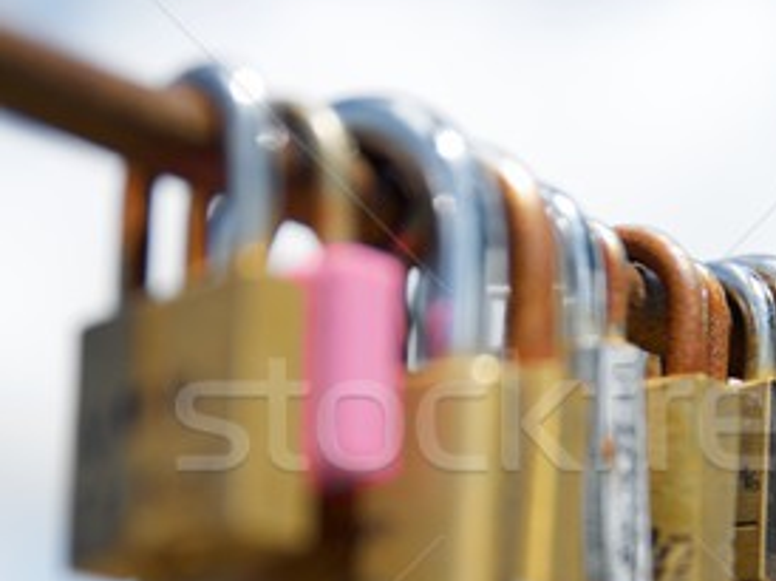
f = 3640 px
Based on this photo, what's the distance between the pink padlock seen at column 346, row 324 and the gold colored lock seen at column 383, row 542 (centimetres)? approximately 2.5 cm
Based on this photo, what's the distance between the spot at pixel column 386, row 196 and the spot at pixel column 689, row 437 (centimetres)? approximately 5.4 cm
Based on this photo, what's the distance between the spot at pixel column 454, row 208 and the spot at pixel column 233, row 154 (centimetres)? approximately 3.0 cm
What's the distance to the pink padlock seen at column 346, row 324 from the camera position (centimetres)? approximately 40.6 cm
